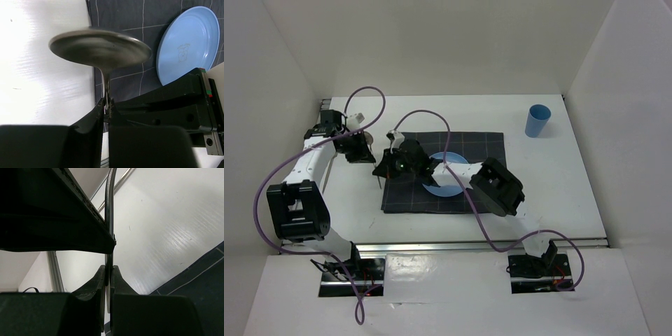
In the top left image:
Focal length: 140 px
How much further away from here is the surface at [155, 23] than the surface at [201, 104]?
~5.9 inches.

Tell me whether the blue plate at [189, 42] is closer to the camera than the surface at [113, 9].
No.

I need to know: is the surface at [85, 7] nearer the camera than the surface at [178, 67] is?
Yes.

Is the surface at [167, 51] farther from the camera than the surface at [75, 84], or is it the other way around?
The surface at [167, 51].

